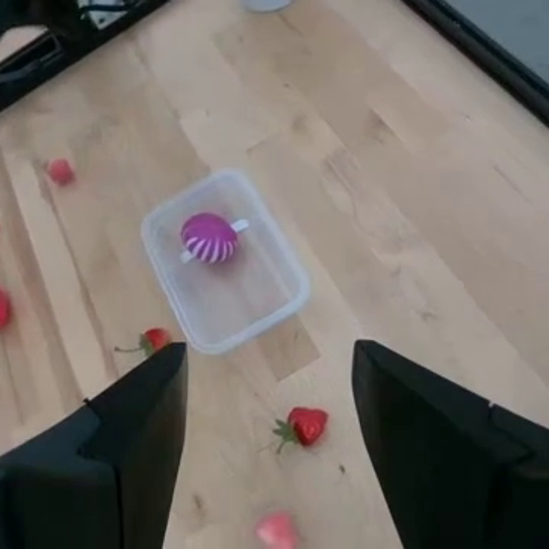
1. what depth is the magenta ball at
1) 4.6 in
2) 7.4 in
3) 19.1 in
4) 11.9 in
3) 19.1 in
2. Could you tell me the width of the magenta ball?
1) 3.7 in
2) 2.2 in
2) 2.2 in
